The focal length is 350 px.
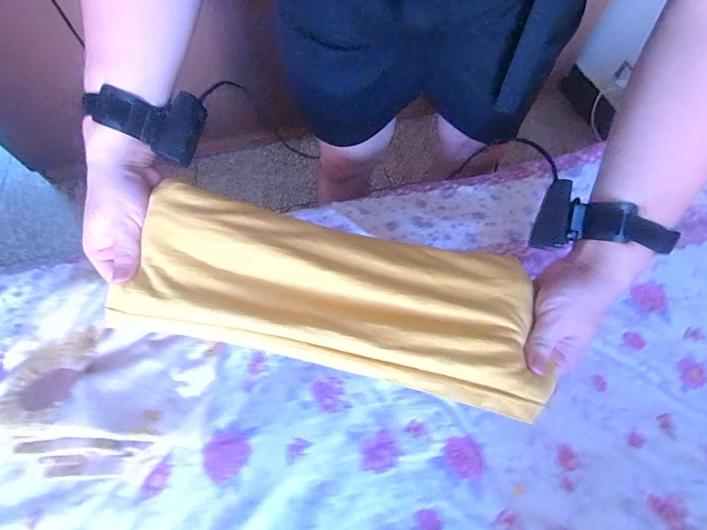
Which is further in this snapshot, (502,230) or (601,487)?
(502,230)

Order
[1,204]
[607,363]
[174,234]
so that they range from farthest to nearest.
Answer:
[1,204] > [607,363] > [174,234]

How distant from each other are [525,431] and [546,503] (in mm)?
64

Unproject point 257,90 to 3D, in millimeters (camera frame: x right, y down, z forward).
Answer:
(-139, -255, 511)

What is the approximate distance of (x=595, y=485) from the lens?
349 mm

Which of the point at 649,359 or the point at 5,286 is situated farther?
the point at 5,286

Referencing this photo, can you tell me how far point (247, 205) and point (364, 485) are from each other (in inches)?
12.00

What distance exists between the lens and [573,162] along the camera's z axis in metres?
0.586

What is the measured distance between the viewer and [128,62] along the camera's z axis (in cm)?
32.4

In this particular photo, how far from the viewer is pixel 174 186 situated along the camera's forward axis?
34.2 cm

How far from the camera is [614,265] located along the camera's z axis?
32.1 centimetres

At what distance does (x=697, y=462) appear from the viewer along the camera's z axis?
0.364 meters

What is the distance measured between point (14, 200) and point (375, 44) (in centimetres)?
161.5

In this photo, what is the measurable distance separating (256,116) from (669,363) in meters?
0.629

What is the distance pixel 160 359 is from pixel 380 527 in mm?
279

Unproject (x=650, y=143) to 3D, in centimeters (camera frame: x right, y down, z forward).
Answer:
(25.6, -10.5, 30.2)

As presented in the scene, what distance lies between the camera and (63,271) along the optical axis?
1.623 feet

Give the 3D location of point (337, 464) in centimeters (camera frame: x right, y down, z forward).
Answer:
(-1.6, 20.4, 35.7)

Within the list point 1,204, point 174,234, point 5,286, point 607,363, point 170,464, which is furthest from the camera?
point 1,204

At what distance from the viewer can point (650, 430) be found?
0.377 meters

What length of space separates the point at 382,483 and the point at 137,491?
242 millimetres

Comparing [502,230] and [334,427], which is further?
[502,230]

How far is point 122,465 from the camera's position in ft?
1.109
